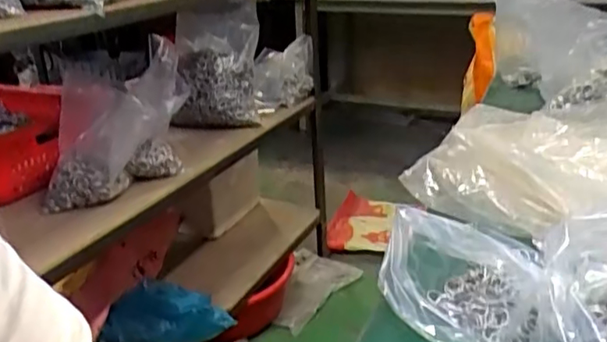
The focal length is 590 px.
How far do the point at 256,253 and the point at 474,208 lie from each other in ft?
3.11

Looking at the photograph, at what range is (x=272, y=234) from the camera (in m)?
1.64

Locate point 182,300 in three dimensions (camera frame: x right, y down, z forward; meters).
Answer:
(-0.260, 0.277, 1.269)

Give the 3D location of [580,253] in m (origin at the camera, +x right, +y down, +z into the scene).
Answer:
(0.237, 0.070, 0.507)

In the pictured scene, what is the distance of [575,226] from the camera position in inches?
18.78

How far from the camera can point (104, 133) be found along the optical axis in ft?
3.74

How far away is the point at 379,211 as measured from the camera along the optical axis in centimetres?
215.8

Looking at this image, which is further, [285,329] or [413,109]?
[413,109]

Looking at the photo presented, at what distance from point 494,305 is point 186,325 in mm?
862

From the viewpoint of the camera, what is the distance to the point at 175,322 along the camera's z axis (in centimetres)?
125.2

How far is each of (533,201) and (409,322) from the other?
29.0 centimetres

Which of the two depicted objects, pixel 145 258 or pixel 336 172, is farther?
pixel 336 172

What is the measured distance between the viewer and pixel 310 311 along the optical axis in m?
1.72

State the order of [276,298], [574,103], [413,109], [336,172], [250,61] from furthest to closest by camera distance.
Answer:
[413,109] → [336,172] → [276,298] → [250,61] → [574,103]

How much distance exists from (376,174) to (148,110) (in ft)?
4.58

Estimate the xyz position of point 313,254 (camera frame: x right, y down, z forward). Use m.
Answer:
(0.032, 0.274, 1.935)

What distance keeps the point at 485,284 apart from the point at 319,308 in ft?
3.88

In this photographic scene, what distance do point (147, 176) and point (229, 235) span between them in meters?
0.50

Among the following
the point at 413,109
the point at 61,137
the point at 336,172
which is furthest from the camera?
the point at 413,109

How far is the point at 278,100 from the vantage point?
5.150 feet

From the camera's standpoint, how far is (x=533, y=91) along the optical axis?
3.658ft

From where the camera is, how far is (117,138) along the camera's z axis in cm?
111.6

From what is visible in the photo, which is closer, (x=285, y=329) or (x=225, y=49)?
(x=225, y=49)
